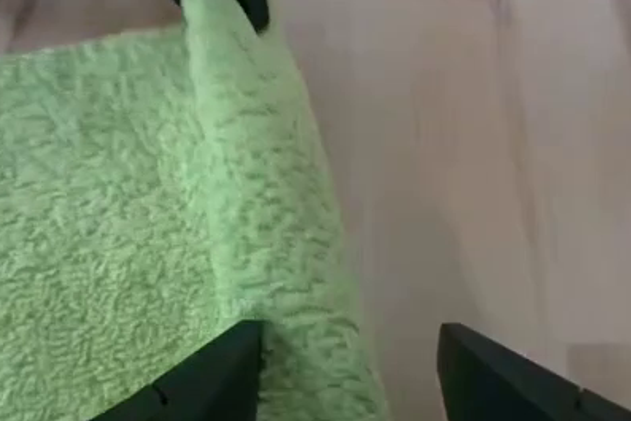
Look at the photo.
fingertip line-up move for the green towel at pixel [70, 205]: left 0.08 metres / up 0.02 metres
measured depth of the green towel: 0.15 metres
